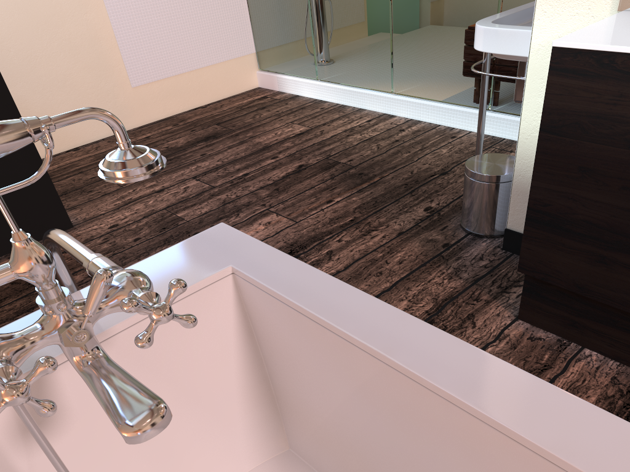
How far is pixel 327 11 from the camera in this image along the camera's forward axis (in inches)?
139

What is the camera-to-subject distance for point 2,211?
505 millimetres

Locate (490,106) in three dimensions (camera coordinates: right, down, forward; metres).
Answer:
(0.97, -0.84, 3.02)

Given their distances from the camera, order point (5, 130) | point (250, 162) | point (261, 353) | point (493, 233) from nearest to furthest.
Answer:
point (5, 130) → point (261, 353) → point (493, 233) → point (250, 162)

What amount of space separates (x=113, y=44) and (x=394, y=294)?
269cm

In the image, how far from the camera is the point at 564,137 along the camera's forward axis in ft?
4.27

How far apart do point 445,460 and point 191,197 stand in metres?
2.24

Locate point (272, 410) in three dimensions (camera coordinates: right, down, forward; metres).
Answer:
(-0.08, 0.30, 1.06)

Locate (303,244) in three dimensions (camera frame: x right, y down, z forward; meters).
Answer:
(-0.05, -0.05, 2.25)

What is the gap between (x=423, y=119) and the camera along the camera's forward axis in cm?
335

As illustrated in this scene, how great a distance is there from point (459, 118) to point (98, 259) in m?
2.84

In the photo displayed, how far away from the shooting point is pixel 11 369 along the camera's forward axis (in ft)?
1.73

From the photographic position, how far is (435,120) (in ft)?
10.8

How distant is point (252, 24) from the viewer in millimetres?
4124

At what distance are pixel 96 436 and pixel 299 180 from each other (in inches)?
81.8

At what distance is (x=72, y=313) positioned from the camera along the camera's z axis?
23.0 inches

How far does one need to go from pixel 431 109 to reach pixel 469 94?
10.6 inches

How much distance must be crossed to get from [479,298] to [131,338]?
131 cm

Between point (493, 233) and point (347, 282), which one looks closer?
point (347, 282)

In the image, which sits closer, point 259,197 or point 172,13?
point 259,197

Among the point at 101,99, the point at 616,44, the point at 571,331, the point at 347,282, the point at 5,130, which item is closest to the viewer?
the point at 5,130

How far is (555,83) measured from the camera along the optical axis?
1256 mm
